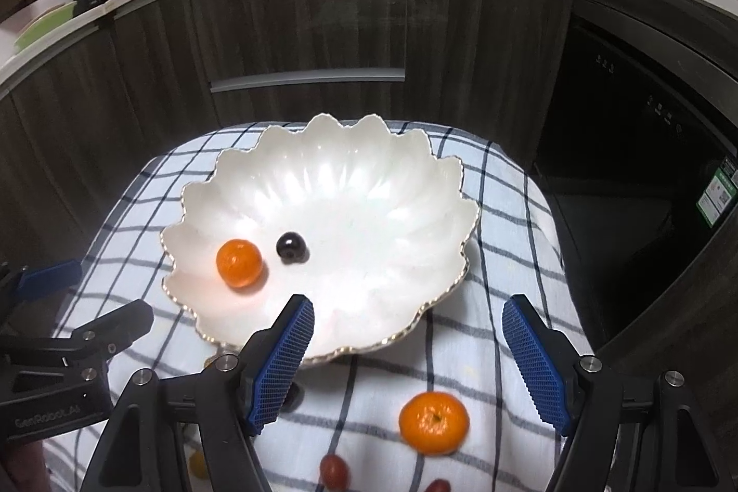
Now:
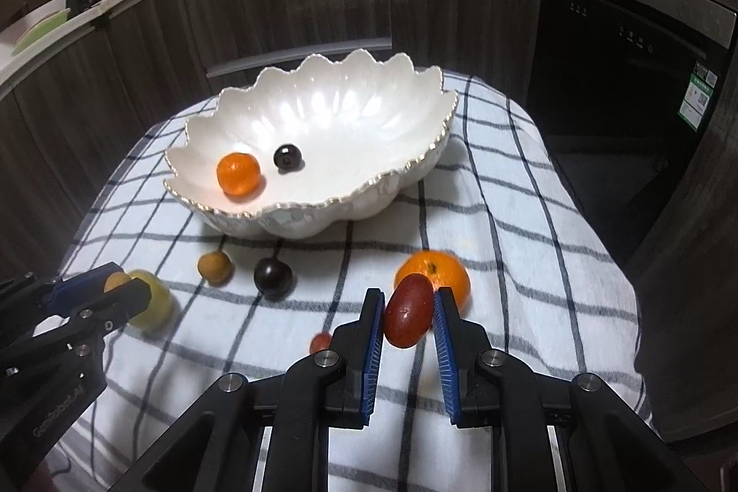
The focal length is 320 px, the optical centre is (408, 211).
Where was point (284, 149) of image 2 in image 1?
[288, 240]
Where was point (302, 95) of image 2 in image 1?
[308, 165]
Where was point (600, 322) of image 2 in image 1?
hidden
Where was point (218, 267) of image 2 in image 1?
hidden
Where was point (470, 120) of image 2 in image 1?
[485, 209]
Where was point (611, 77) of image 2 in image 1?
[631, 145]
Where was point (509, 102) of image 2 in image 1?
[526, 182]
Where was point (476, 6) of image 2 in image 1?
[496, 43]
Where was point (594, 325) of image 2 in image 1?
hidden
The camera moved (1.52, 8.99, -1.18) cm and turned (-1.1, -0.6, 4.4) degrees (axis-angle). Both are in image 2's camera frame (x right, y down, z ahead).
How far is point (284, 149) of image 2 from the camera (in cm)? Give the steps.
Same point in image 1: (288, 240)
Lens distortion: too large to triangulate
Depth by eye ≈ 28.8 cm
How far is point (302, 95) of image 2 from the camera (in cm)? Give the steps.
Same point in image 1: (308, 165)
Lens distortion: too large to triangulate
Depth by eye ≈ 36.7 cm
